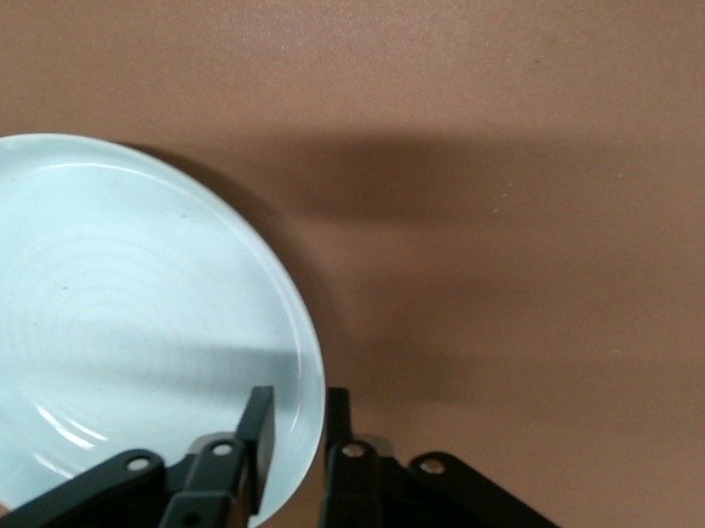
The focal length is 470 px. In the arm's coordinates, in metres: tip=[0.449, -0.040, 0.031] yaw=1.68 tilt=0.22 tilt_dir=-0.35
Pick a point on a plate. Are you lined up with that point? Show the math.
Plate: at (101, 320)
Where the gripper would land: (308, 393)
Gap right in the image ≈ -0.085 m
Gap up in the image ≈ 0.022 m
Image right, in the arm's axes = (cos(yaw), sin(yaw)) = (cos(1.68), sin(1.68)) = (-0.109, 0.994)
Image up, in the arm's axes = (-sin(yaw), cos(yaw)) = (-0.994, -0.109)
Move = gap right * image right + gap up * image up = -0.085 * (-0.109, 0.994) + 0.022 * (-0.994, -0.109) = (-0.013, -0.087) m
Goal = tip + move = (0.449, -0.040) + (-0.013, -0.087) = (0.436, -0.127) m
Distance to move = sqrt((-0.013)^2 + (-0.087)^2) = 0.088 m
Lined up (within 0.02 m)? 0.088 >= 0.02, so no
